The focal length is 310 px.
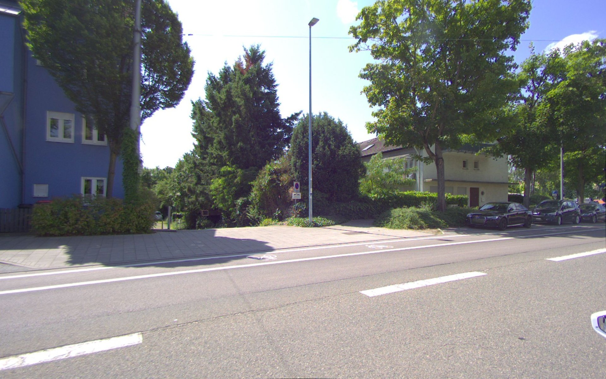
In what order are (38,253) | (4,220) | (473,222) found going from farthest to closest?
(473,222) > (4,220) > (38,253)

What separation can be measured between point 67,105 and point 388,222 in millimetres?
15891

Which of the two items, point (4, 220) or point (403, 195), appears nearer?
point (4, 220)

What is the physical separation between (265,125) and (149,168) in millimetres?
39462

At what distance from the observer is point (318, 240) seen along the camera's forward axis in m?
11.2

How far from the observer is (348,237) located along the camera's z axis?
11.8 m

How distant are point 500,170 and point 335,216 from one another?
85.7 feet

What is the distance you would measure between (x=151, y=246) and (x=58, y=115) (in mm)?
8919

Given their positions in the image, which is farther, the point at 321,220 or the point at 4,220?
the point at 321,220

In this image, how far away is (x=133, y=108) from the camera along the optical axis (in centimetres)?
1188

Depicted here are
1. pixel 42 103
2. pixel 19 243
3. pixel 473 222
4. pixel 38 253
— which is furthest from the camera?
pixel 473 222

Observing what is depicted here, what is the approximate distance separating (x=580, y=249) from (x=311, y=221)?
1023 cm

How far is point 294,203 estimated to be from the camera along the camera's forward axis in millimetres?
18362

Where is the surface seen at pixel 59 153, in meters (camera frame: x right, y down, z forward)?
(-10.81, -1.60, 13.68)

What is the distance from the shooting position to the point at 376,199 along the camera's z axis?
21.2m

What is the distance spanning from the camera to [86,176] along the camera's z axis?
561 inches

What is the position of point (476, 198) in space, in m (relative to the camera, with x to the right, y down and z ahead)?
(18.20, 0.67, 33.03)

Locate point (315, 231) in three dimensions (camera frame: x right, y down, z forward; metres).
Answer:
(0.42, 1.65, 13.33)

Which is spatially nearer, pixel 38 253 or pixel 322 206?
pixel 38 253

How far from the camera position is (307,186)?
725 inches

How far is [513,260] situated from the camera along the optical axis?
7.07 metres

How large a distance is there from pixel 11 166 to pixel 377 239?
14666mm

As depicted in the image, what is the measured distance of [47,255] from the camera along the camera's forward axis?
8004 millimetres
